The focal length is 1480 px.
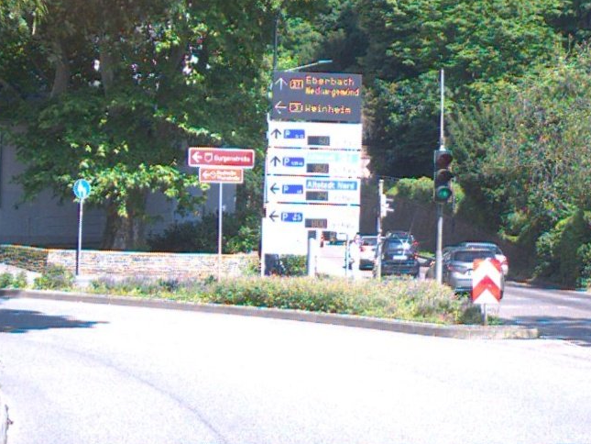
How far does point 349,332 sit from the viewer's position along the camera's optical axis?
1020 inches

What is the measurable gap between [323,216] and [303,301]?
3438mm

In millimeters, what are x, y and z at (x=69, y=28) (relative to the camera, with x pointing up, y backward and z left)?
(2923, -23744, 3605)

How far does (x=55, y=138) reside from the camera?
55.2 meters

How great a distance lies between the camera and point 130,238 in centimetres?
5563

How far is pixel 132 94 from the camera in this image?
2055 inches

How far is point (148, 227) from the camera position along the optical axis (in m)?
60.6

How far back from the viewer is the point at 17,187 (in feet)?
196

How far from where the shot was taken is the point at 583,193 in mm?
49849

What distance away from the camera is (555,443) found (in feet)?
37.2

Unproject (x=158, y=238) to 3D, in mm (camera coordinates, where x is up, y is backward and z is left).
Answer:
(-607, -57148, 5236)

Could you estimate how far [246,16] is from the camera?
5294cm

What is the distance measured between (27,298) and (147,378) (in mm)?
19610

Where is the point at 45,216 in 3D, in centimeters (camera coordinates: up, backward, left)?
(17, -5998, 1007)
